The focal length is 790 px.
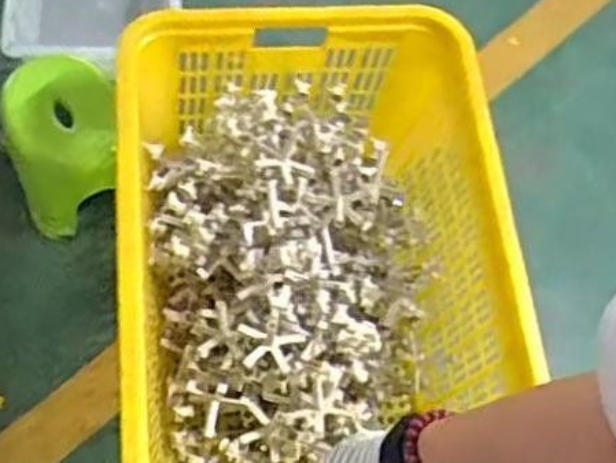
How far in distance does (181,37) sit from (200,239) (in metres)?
0.326

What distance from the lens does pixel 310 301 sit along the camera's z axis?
1261 mm

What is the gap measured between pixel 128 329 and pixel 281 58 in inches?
21.25

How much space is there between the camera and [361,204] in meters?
1.343

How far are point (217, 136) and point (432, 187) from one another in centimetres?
37.0

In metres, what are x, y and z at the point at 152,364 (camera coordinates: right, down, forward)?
(-0.262, 0.224, 1.303)

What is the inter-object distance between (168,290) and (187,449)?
0.278 metres

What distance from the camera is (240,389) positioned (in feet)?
4.167

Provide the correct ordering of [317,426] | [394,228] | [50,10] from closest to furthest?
[317,426], [394,228], [50,10]

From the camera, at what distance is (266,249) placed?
1262 mm

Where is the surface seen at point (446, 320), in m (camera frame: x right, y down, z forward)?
(0.218, 0.145, 1.321)

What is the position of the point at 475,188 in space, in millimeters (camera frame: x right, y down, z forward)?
(240, -61, 1220)

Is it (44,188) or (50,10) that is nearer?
(44,188)

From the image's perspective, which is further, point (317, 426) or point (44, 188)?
point (44, 188)

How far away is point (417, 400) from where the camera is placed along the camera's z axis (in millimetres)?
1358

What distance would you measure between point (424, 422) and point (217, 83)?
89.1 cm

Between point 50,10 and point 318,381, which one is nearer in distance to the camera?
point 318,381

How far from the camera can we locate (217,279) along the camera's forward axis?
4.363ft

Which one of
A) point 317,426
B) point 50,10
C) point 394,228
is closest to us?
point 317,426

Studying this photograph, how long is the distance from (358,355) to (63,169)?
59.3 cm

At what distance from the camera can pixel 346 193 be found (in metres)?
1.373

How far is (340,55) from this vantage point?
1.336 m

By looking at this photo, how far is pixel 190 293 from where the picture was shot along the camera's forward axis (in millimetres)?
1386
